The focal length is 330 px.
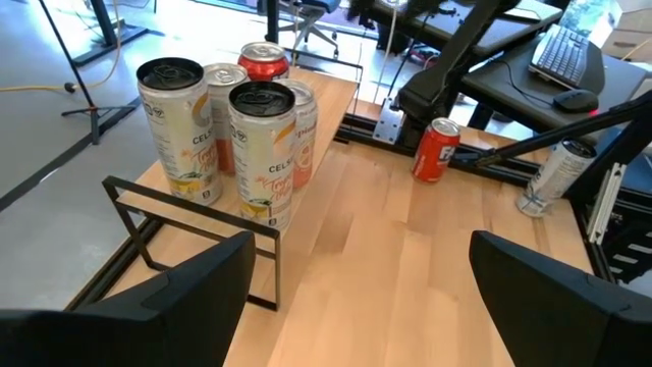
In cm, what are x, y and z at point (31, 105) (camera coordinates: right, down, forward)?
(-186.2, -50.9, 204.0)

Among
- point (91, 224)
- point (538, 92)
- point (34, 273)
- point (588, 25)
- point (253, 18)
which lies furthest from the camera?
point (253, 18)

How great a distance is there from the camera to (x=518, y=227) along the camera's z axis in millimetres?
614

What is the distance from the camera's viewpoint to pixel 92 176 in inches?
66.97

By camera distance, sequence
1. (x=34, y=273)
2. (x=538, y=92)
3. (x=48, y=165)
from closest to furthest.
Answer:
(x=538, y=92)
(x=34, y=273)
(x=48, y=165)

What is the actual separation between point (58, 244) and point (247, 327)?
145.0 centimetres

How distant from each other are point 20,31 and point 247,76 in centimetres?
349.5

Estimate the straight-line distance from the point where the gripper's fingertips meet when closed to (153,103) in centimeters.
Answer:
24.5

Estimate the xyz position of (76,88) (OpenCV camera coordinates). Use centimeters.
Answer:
(-171.3, -67.2, 221.7)

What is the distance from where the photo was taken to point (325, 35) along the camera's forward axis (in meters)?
3.079

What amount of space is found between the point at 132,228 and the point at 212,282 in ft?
1.343

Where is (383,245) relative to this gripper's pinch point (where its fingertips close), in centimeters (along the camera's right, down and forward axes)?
(8.1, 7.8, 44.2)

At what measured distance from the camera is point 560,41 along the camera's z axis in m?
1.053

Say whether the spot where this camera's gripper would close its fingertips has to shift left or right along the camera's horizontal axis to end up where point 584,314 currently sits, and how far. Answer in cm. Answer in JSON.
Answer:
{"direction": "right", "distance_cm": 3.9}

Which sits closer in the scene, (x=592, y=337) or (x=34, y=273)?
(x=592, y=337)

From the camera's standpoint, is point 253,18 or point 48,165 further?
point 253,18

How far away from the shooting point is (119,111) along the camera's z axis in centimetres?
207.2

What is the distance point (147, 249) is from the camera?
49.7cm

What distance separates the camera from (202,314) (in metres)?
0.074

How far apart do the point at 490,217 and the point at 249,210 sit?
0.485 meters

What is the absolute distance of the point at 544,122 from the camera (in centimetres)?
79.0

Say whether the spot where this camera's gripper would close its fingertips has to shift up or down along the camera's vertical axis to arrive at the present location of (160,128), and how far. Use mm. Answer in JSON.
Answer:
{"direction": "up", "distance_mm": 71}

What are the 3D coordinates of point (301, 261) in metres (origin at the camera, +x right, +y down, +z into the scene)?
(-0.043, 0.116, 0.514)

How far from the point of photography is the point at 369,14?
1031 millimetres

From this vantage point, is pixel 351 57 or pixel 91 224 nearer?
pixel 91 224

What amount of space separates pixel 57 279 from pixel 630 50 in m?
3.889

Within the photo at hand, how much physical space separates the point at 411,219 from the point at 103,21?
3132 millimetres
